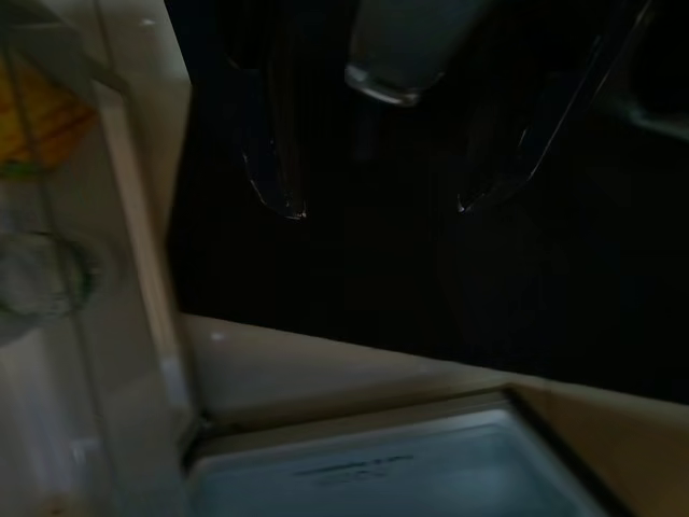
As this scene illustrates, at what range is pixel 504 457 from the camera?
1.835 ft

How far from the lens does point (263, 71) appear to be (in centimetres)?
6.8

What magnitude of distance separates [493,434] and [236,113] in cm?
62.8

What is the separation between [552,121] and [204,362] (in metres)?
0.672

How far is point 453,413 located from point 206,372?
38.9 cm

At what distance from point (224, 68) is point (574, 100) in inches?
2.24

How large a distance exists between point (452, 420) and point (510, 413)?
0.278 ft

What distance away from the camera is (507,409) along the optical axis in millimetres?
628

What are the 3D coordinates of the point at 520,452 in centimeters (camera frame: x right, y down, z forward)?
(22.7, 24.0, 54.4)

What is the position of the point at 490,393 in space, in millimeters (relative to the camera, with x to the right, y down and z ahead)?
(237, 206, 687)

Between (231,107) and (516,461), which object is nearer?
(231,107)

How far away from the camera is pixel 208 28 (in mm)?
62

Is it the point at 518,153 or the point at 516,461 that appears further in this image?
the point at 516,461

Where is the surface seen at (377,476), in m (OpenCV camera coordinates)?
(0.045, 0.280, 0.567)

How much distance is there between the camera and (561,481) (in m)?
0.461

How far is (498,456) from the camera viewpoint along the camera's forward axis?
56.6cm

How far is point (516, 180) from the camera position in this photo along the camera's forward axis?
0.087 meters

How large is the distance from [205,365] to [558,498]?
1.661ft

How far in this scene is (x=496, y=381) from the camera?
0.683 metres

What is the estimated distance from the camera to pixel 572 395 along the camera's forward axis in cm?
69.3
